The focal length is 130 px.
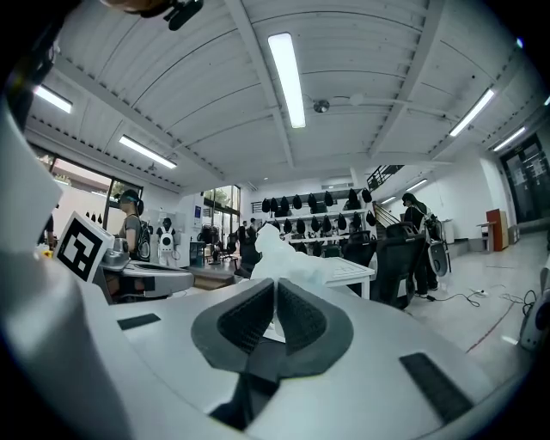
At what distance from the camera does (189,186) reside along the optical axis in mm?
3759

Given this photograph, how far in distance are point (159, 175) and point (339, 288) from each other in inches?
185.57

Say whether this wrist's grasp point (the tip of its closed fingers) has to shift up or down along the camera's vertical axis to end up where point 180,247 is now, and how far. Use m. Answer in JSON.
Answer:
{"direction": "down", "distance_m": 0.854}

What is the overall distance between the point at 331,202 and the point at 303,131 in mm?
1335

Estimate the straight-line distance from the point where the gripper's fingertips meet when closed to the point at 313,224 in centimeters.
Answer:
208.7

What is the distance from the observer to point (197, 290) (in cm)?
220.3

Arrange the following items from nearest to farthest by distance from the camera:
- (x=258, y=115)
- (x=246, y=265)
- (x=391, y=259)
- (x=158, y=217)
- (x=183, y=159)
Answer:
1. (x=391, y=259)
2. (x=258, y=115)
3. (x=246, y=265)
4. (x=183, y=159)
5. (x=158, y=217)

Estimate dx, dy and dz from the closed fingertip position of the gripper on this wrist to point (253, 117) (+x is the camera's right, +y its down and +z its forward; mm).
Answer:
(-346, -1546, 1567)

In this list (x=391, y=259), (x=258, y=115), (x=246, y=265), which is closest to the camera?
(x=391, y=259)

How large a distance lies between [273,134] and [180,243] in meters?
3.858

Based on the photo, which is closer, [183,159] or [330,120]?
[330,120]

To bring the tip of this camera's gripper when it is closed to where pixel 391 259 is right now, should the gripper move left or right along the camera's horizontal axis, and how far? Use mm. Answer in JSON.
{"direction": "right", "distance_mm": 904}

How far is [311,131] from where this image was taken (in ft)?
6.722

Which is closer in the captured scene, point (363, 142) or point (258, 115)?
point (258, 115)

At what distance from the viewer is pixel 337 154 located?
2675 mm

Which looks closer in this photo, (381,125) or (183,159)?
(381,125)

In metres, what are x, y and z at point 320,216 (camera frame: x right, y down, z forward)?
(0.710, 0.003, 2.123)

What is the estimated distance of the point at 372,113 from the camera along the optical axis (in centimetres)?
149.2

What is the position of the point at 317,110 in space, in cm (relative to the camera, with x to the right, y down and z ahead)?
(47.2, -125.7, 126.1)

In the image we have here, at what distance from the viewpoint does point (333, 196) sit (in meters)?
2.304

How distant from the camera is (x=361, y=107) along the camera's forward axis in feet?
4.690

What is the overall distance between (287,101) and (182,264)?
458.4 cm

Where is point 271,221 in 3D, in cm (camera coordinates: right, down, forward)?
(-9.6, 7.8, 228.4)

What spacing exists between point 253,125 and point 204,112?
2.593 feet

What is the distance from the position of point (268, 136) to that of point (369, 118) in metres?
1.787

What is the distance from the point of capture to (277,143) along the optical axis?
2.337m

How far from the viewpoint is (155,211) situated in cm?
294.2
